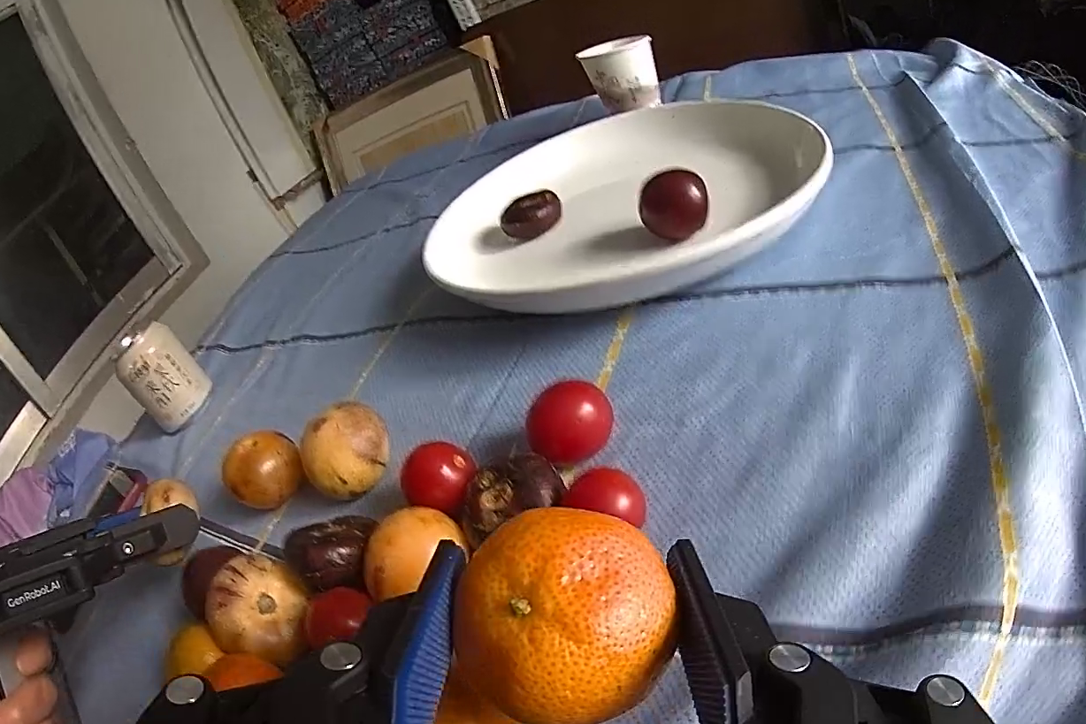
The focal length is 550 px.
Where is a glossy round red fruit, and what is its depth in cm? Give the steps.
Position in the image: (571, 417)
Opposite edges: (526, 422), (612, 422)
Apparent span = 612 - 526 = 86 px
Physical span: about 3.1 cm
Depth = focal length * physical span / apparent span = 550 * 3.1 / 86 = 19.8 cm
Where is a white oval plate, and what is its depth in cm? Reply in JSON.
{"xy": [763, 162], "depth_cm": 31.2}
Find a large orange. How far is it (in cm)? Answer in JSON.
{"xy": [566, 601], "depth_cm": 9.2}
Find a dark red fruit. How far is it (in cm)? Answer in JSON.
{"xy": [675, 198], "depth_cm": 25.7}
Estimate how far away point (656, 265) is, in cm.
21.6
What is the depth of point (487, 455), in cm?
23.0
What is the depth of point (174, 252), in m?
1.177
